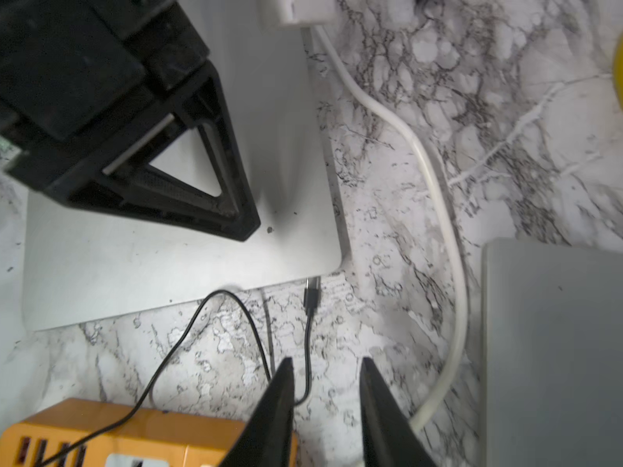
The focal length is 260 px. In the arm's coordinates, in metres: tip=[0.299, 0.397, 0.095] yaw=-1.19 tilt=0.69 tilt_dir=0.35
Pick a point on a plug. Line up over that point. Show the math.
Plug: at (312, 295)
Where the gripper would land: (327, 338)
Error right in the image ≈ -0.011 m
Error up in the image ≈ 0.027 m
Image right, in the arm's axes = (cos(yaw), sin(yaw)) = (cos(-1.19), sin(-1.19)) = (0.372, -0.928)
Image up, in the arm's axes = (-sin(yaw), cos(yaw)) = (0.928, 0.372)
Move = error right · image right + error up · image up = -0.011 · (0.372, -0.928) + 0.027 · (0.928, 0.372) = (0.021, 0.020) m
New position = tip + move = (0.299, 0.397) + (0.021, 0.020) = (0.320, 0.417) m
Distance to move = √(0.021² + 0.020²) = 0.029 m
Lined up already (within 0.02 m)? 0.029 ≥ 0.02, so no
